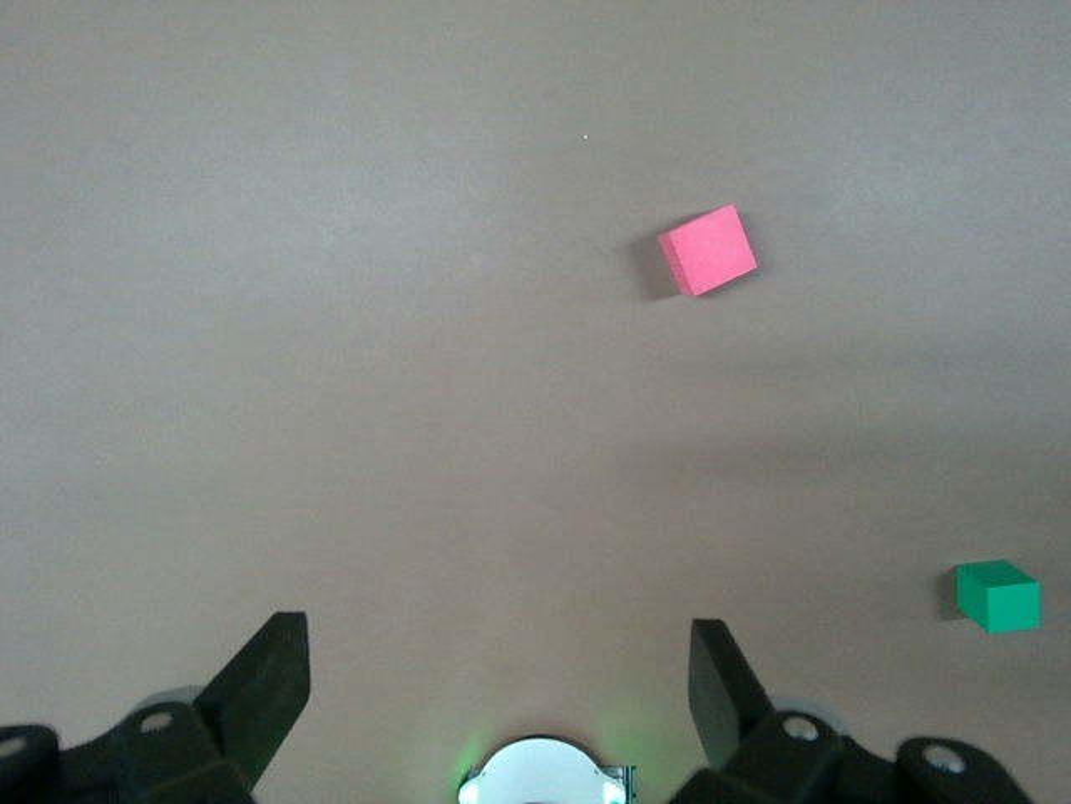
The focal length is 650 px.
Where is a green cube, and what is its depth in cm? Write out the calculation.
Position in the image: (998, 595)
Edge pixels: (999, 561), (999, 632)
Apparent size = 632 - 561 = 71 px
Physical size ≈ 7.1 cm
Distance from the camera = focal length · physical size / apparent size = 650 · 7.1 / 71 = 65.0 cm
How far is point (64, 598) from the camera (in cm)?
71.0
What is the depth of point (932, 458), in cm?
64.8
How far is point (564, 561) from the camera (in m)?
0.68
